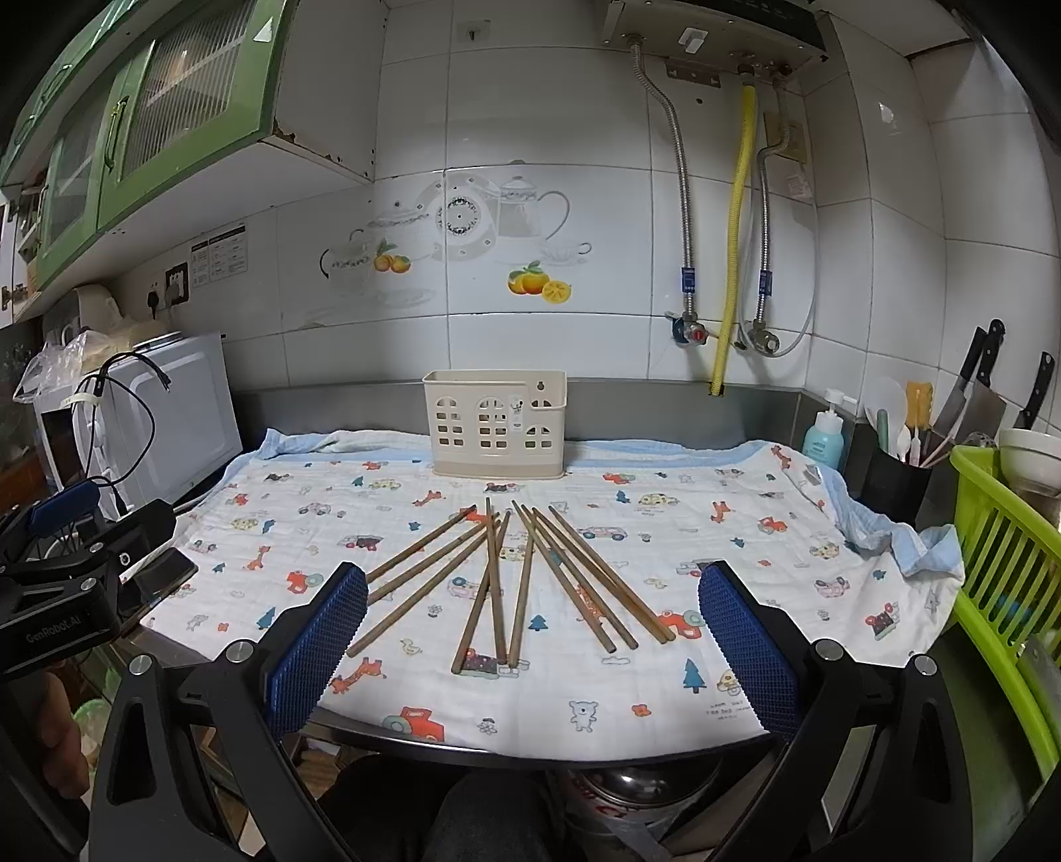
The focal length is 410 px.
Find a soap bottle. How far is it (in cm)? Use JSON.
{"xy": [823, 438], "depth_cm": 50.4}
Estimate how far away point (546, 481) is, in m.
0.57
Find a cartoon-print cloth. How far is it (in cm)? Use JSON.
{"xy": [730, 531], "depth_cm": 44.5}
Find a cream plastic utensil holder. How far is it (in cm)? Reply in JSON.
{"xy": [496, 425], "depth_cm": 55.3}
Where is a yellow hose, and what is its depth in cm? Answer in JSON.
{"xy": [733, 233], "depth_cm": 50.3}
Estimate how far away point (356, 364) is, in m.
0.67
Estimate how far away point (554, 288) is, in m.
0.61
